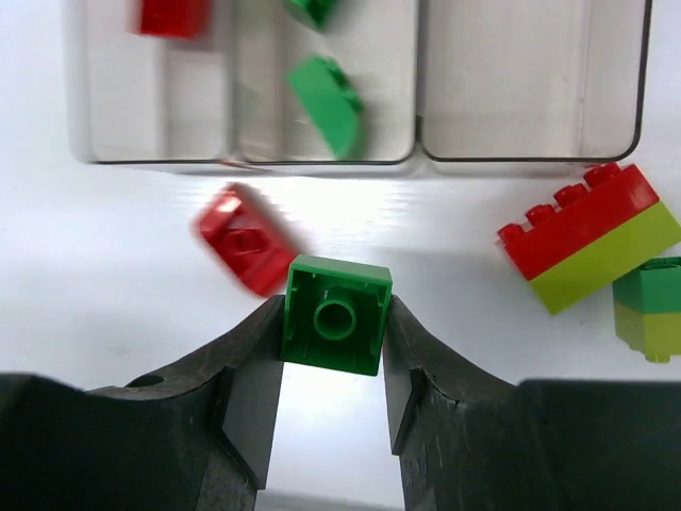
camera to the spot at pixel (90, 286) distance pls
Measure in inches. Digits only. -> 10.5
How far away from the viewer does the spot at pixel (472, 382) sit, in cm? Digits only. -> 7.4
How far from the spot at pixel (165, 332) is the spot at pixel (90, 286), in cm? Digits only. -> 5.9
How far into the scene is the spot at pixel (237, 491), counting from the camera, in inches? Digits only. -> 3.3
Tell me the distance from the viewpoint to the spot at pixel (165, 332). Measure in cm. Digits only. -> 25.9
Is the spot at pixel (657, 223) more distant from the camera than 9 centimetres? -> Yes.
